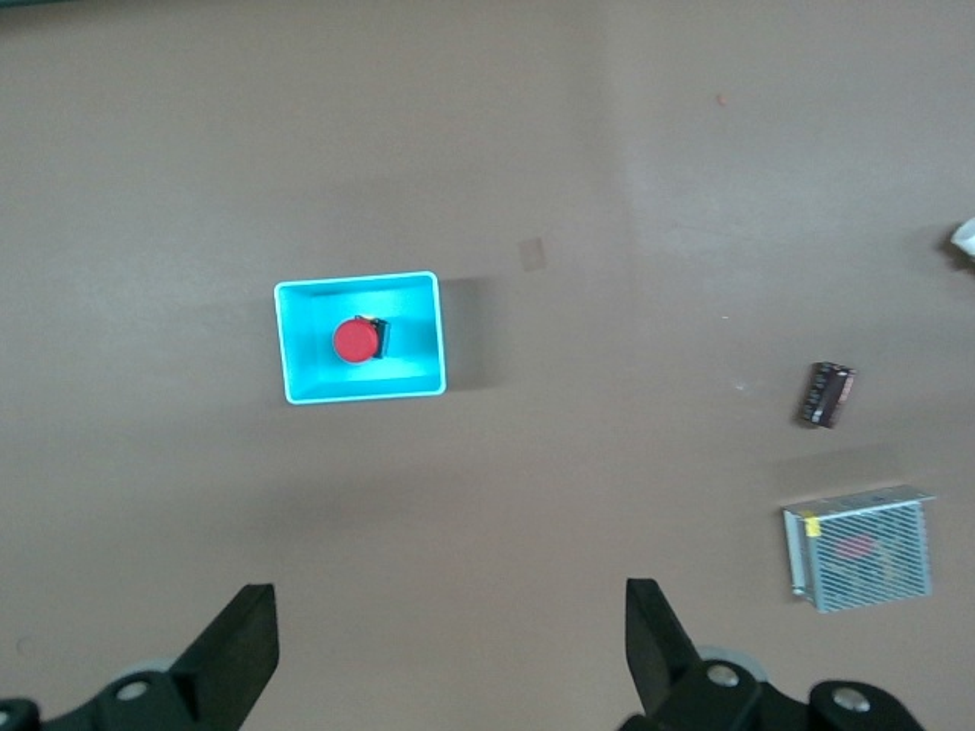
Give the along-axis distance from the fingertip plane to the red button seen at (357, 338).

30.6 cm

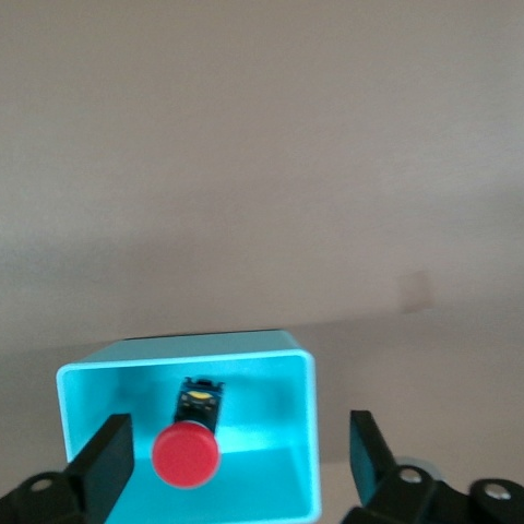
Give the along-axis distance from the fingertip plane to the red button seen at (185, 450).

6.2 cm

